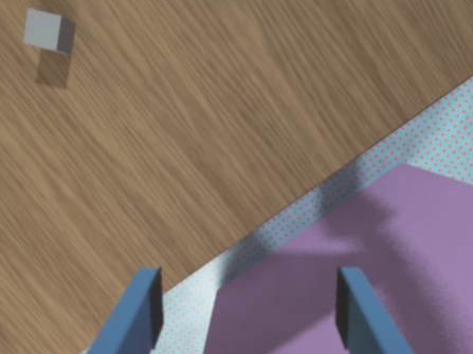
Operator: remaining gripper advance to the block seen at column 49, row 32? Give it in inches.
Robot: ~7.8 inches.
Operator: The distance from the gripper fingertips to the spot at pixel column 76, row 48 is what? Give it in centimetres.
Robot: ~28.8 centimetres.
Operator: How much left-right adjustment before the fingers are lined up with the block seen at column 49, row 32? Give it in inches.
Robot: 6.1 inches to the left.
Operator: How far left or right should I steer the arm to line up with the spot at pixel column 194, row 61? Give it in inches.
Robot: 1.8 inches to the left.
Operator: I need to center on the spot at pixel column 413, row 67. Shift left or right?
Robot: Right.
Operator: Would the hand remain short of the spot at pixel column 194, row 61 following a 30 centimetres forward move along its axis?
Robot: No.
